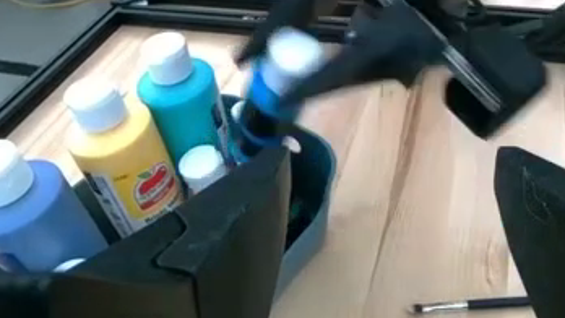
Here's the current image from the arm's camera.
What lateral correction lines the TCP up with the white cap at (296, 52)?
Left 35 mm.
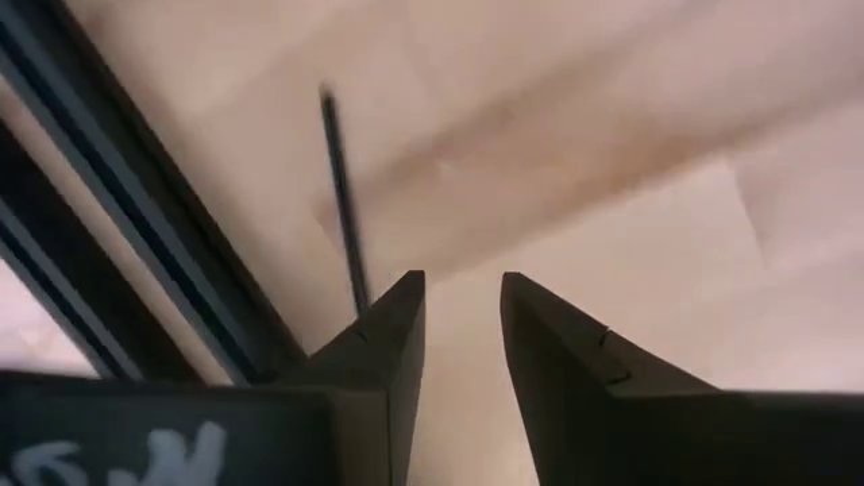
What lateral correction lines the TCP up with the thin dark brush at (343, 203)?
Left 40 mm.
